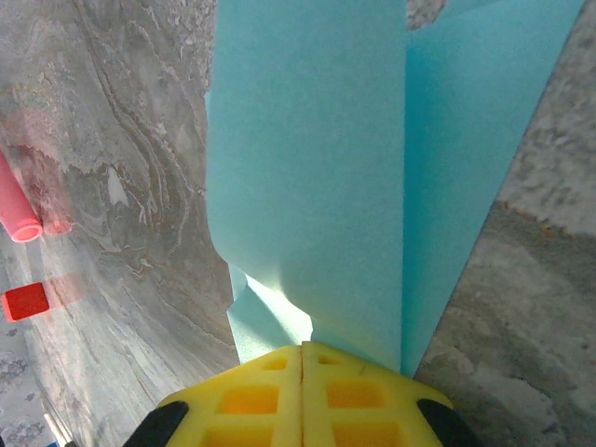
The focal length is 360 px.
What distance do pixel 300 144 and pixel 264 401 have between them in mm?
52

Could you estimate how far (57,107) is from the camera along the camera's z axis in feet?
0.660

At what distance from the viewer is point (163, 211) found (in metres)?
0.137

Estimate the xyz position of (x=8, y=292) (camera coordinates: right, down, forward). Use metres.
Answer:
(-0.276, 0.066, 0.342)

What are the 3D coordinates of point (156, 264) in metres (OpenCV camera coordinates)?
(-0.059, 0.017, 0.151)

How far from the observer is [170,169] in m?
0.125

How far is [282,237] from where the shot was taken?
0.085 m

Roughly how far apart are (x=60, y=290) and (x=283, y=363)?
0.981ft

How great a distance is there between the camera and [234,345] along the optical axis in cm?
12.1

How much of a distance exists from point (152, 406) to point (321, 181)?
0.612 ft

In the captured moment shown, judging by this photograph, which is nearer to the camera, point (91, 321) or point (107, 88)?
point (107, 88)

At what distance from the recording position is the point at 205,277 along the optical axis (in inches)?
4.92

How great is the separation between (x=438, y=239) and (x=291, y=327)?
0.046m

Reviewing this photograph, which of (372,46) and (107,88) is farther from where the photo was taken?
(107,88)

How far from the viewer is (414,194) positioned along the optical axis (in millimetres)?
65

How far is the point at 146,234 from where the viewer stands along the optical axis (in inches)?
5.97

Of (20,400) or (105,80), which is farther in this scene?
(20,400)

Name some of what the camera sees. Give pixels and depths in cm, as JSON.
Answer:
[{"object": "red block", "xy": [25, 300], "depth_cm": 34.8}, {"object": "paper", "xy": [317, 140], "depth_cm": 7.1}]
